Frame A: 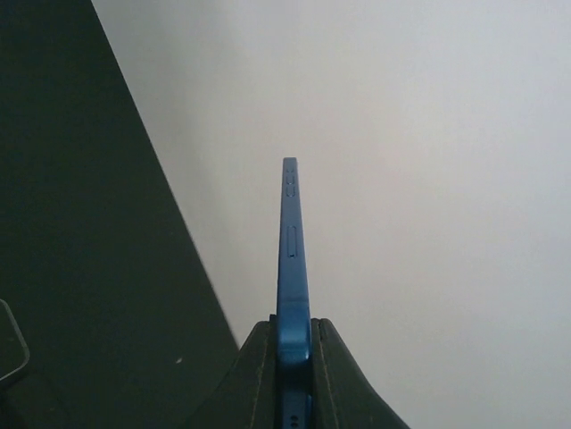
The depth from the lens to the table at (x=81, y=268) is 41.5 cm.
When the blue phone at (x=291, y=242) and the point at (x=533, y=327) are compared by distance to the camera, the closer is the blue phone at (x=291, y=242).
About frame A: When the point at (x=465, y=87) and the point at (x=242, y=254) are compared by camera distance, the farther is the point at (x=242, y=254).
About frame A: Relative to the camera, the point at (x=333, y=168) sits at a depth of 50.9 cm.
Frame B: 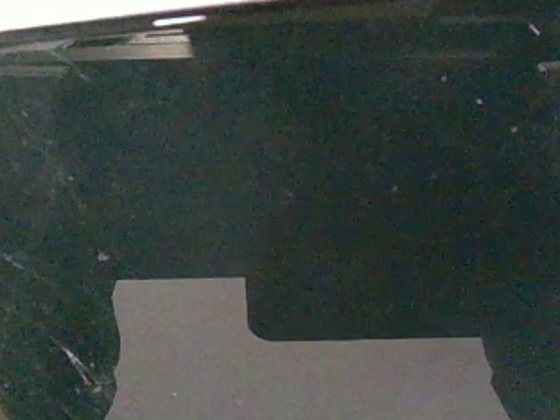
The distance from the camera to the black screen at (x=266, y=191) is 7.7 cm.
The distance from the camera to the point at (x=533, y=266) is 7.9 cm.
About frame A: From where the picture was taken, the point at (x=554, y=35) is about 38.0 cm away.
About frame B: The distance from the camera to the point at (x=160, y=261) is 8.2 cm.
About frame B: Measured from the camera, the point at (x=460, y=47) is 6.8 cm away.
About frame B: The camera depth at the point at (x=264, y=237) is 8.0 cm.
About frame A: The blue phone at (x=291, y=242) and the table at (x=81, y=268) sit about 39.2 cm from each other.
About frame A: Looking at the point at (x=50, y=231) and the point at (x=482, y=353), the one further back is the point at (x=482, y=353).
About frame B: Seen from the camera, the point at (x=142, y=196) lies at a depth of 7.7 cm.
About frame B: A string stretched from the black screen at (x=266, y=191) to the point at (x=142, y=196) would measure 1.4 cm.
